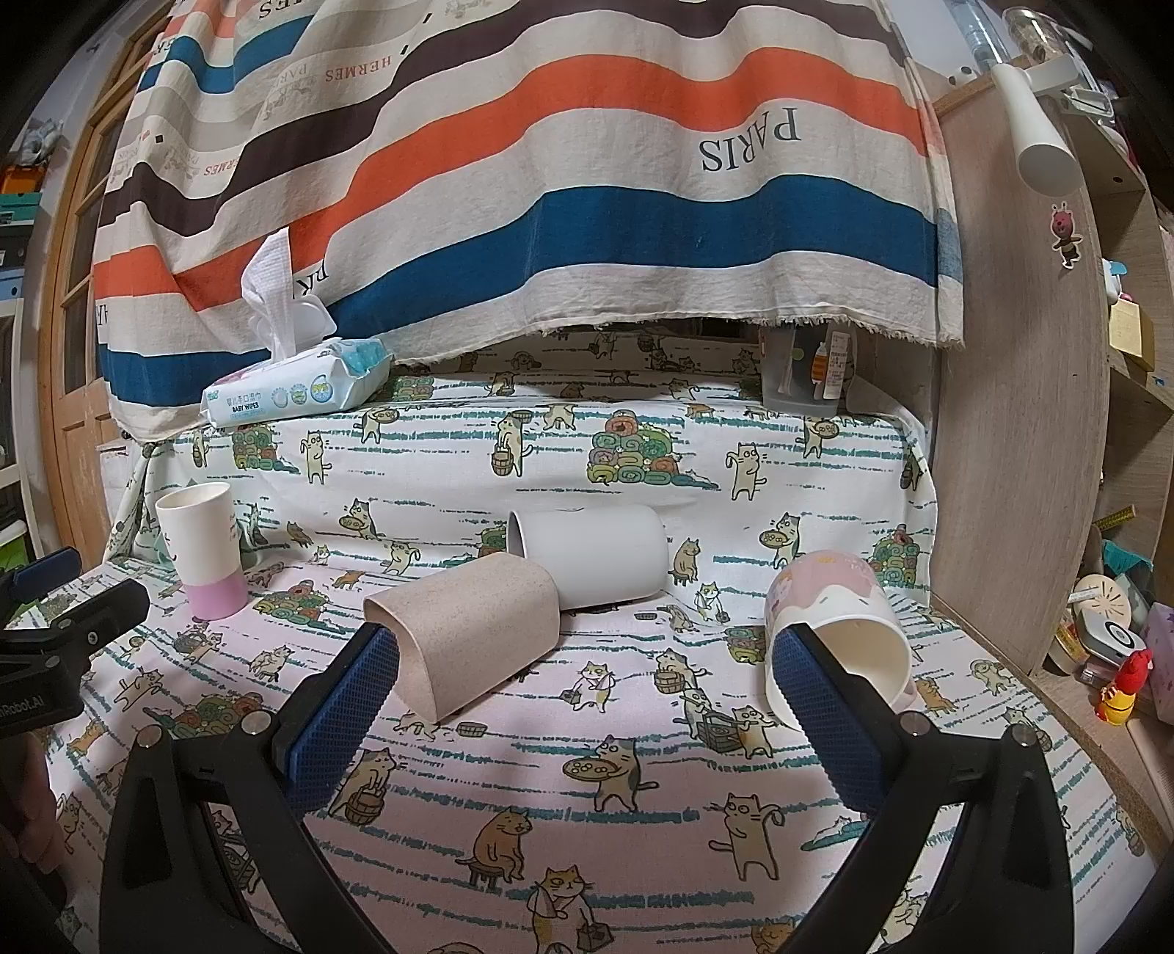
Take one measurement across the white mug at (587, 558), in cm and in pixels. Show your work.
Actual size ≈ 7.1 cm
Edges: (584, 508), (590, 605)
Size in pixels = √((590 - 584)² + (605 - 508)²) = 97 px
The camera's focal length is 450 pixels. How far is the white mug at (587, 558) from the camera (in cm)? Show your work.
Distance = focal length · actual size / size in pixels = 450 · 7.1 / 97 = 32.9 cm
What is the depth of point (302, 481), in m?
0.380
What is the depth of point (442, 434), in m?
0.369
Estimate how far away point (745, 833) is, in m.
0.148
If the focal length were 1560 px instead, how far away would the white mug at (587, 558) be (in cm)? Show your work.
Distance = focal length · actual size / size in pixels = 1560 · 7.1 / 97 = 114.2 cm
